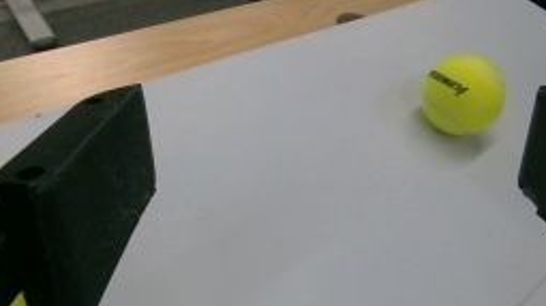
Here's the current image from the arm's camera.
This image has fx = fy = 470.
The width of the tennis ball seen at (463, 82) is 6.2 cm.
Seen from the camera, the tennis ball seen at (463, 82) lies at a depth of 35.6 cm.
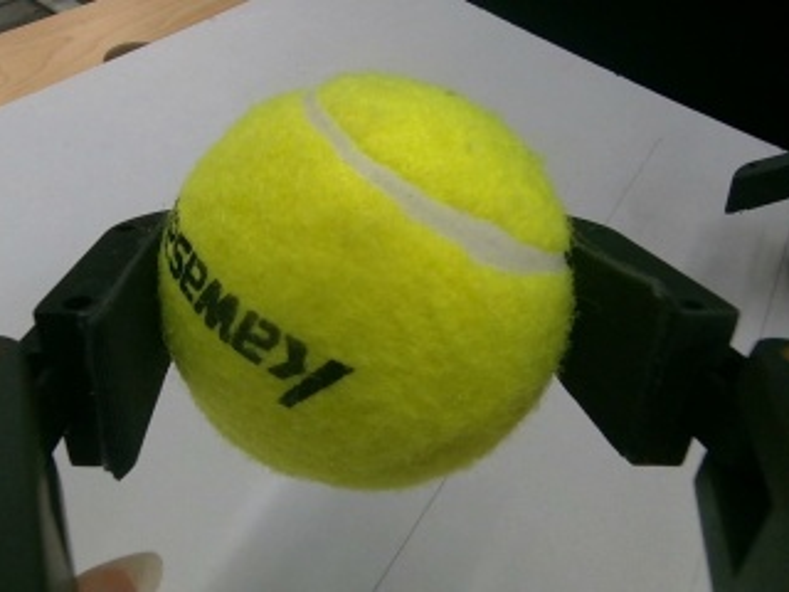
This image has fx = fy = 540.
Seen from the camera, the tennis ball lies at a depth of 7.0 cm.
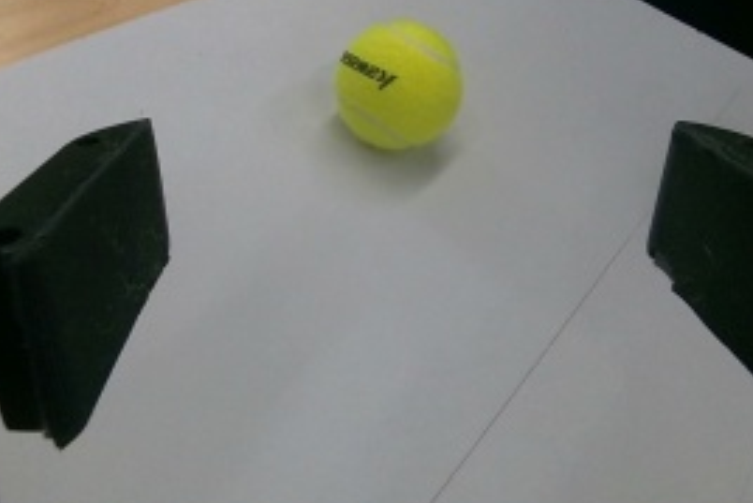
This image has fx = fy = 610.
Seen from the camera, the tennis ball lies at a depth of 29.0 cm.
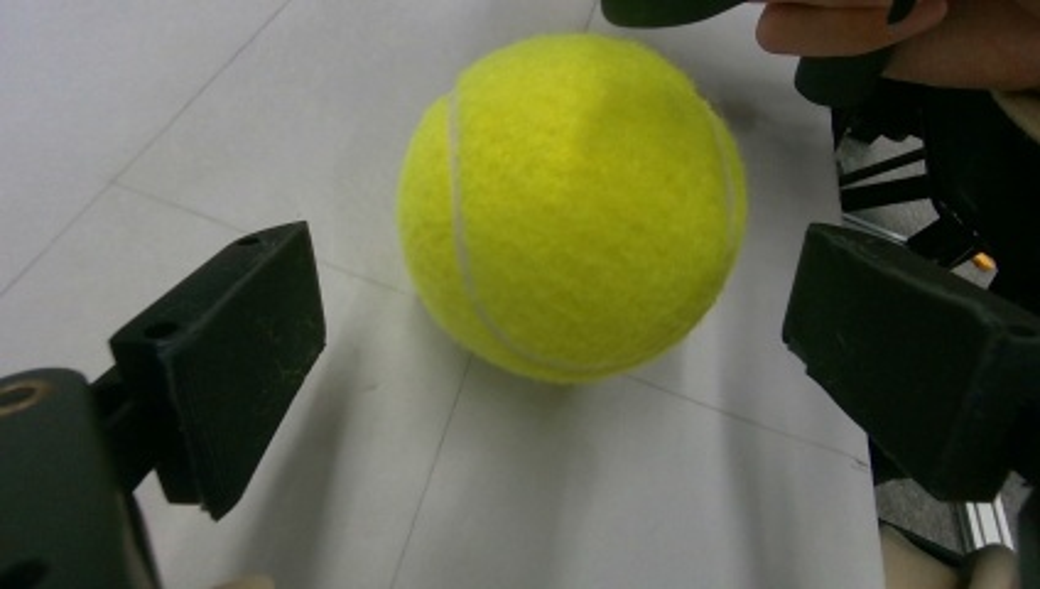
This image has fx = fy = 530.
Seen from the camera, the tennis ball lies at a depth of 7.9 cm.
